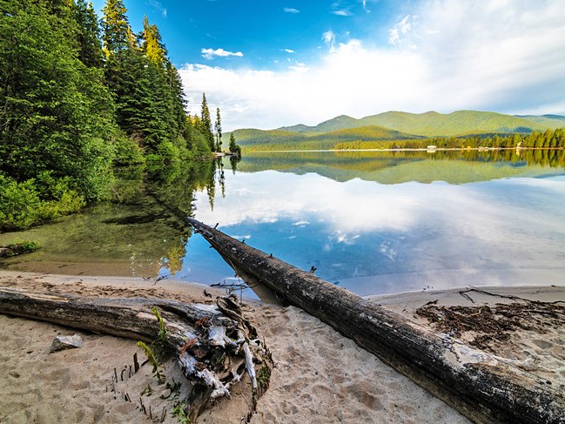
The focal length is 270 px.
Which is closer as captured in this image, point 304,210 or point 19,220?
point 19,220

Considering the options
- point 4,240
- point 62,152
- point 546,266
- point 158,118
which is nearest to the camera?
point 546,266

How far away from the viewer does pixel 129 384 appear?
355 centimetres

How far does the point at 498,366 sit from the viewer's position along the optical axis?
9.74 ft

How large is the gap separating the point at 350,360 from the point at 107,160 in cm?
1581

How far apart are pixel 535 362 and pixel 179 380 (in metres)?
4.92

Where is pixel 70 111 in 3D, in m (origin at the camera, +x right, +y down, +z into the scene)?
(-9.31, -4.41, 12.31)

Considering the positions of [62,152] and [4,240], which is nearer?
[4,240]

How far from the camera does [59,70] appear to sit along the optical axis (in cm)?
1199

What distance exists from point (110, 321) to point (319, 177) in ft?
99.1

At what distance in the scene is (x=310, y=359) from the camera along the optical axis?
4.13m

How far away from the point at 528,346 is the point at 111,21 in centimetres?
6016

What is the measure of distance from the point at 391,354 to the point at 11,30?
16.3m

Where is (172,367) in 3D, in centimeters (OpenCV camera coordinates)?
(-146, 209, 369)

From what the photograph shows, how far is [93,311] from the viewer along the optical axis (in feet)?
15.4

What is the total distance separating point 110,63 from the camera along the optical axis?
40496mm

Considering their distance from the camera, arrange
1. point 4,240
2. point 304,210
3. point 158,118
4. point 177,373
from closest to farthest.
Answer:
point 177,373 < point 4,240 < point 304,210 < point 158,118

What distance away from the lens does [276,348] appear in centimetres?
439

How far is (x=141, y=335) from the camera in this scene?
4290 mm

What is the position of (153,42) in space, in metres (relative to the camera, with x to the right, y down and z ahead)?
(-25.70, -34.12, 55.39)

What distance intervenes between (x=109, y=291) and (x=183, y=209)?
9625mm

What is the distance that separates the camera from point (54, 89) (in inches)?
462

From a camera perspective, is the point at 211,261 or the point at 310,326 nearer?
the point at 310,326
